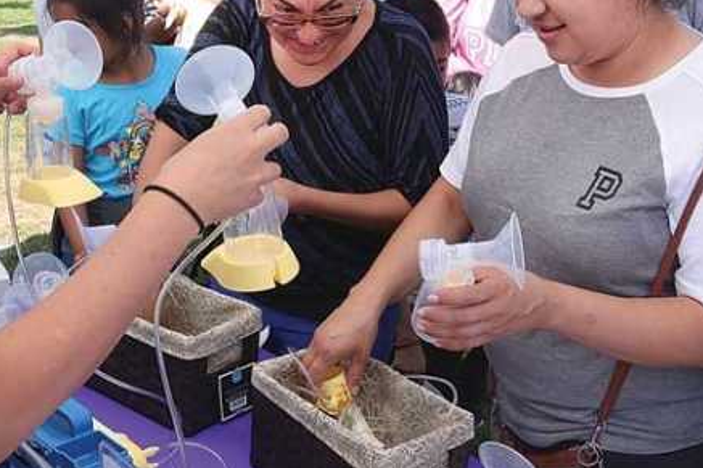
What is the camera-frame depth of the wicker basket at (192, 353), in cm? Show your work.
Edges: (119, 341), (249, 406)
True size across the view ≈ 27.1 cm
Size in the image = √((249 − 119)² + (406 − 341)²) = 145 px
Focal length ≈ 930 px
Depth = focal length × true size / size in the image = 930 × 27.1 / 145 = 173.8 cm
